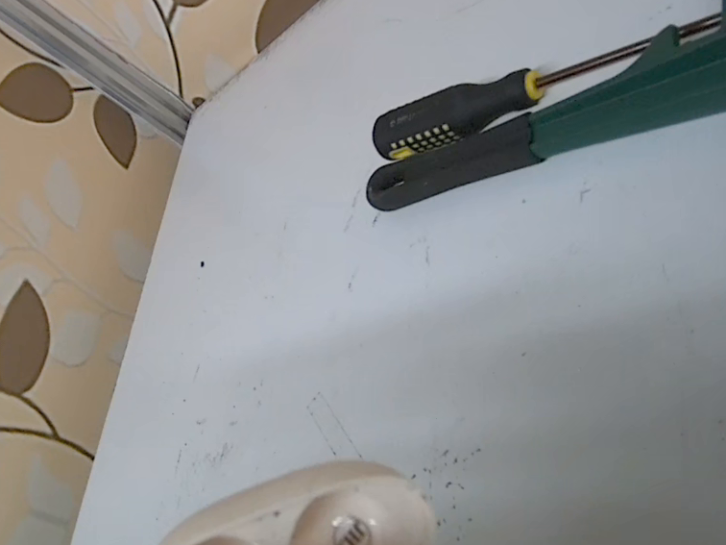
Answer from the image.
In this photo, of pixel (355, 20) and pixel (547, 81), the more distant one is pixel (355, 20).
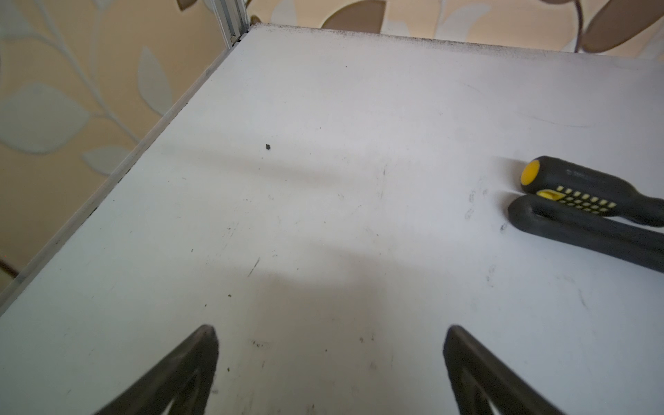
In this photo, of pixel (387, 202) and pixel (548, 119), the more distant one is pixel (548, 119).
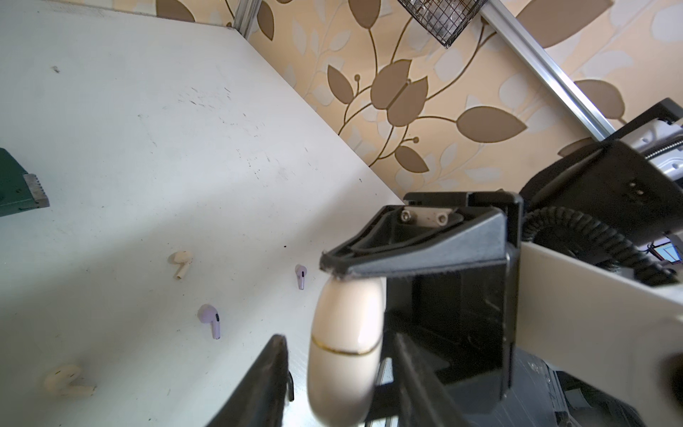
In this photo, of pixel (156, 386) and pixel (186, 35), the more distant one is pixel (186, 35).
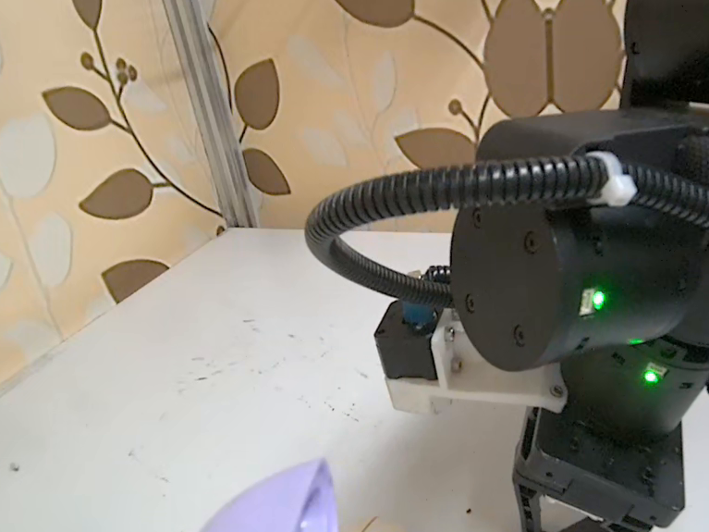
In this photo, of pixel (466, 56) and pixel (641, 202), the more distant one is pixel (466, 56).
